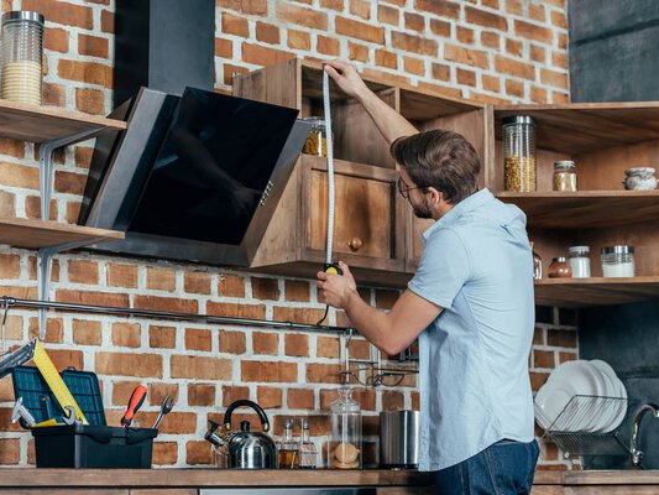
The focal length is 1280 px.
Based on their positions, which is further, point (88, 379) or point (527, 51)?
point (527, 51)

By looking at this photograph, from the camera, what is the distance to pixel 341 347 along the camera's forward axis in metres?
4.10

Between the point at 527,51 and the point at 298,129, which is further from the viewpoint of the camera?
the point at 527,51

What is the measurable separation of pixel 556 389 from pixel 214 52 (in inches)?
72.1

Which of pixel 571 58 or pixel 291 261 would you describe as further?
pixel 571 58

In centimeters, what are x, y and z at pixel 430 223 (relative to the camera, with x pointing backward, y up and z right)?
(-394, 7, 31)

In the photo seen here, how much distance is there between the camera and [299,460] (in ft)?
12.4

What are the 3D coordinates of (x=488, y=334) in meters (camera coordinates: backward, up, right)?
(-3.03, -0.21, 0.38)

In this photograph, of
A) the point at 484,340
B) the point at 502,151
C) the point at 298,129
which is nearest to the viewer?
the point at 484,340

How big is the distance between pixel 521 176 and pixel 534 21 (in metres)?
0.95

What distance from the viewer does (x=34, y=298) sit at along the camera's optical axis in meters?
3.42

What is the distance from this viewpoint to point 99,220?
11.3 ft

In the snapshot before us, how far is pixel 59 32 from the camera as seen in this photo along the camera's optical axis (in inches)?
140

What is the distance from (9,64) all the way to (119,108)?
34 centimetres

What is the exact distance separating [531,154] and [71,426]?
1.98 m

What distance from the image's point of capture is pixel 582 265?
14.4 ft

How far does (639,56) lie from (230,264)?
1.92m

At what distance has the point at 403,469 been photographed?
3.54 meters

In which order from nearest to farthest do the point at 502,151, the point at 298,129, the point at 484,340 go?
the point at 484,340 < the point at 298,129 < the point at 502,151

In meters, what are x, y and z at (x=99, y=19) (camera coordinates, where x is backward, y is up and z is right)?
(-3.63, 0.65, -0.66)

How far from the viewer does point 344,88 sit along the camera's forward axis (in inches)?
146

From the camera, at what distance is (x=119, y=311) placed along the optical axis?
139 inches

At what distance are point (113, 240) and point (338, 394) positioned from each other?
97cm
